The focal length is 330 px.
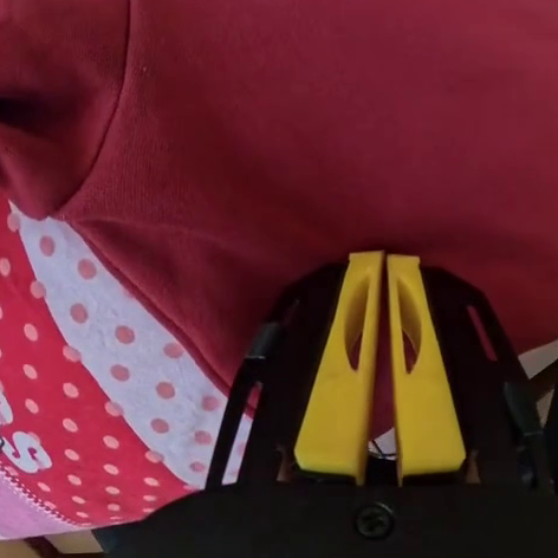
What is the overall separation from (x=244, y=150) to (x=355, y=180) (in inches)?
1.63

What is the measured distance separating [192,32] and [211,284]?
3.40 inches

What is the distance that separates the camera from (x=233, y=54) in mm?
101

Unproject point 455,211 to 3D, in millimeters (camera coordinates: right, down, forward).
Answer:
(72, -29, 122)

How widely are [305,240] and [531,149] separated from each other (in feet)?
0.376

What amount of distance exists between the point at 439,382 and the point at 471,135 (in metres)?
0.105

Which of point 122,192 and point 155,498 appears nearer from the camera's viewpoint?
point 122,192

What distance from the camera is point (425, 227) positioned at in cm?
12.4

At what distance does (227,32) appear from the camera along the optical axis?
99 millimetres

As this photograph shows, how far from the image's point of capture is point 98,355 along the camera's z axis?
124 millimetres

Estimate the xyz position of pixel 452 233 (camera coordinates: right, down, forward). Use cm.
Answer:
(7.1, -1.9, 12.5)

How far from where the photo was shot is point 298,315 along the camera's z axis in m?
0.097

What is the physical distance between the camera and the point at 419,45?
10.3 cm

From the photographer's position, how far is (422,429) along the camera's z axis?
63mm

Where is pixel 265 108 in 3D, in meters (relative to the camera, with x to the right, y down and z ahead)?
(-0.007, -0.057, 0.107)

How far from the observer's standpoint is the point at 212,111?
0.105 m

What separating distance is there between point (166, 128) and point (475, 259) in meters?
0.133

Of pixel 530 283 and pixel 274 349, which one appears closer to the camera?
pixel 274 349

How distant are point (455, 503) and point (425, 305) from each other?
59 millimetres

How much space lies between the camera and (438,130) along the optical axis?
4.47 inches
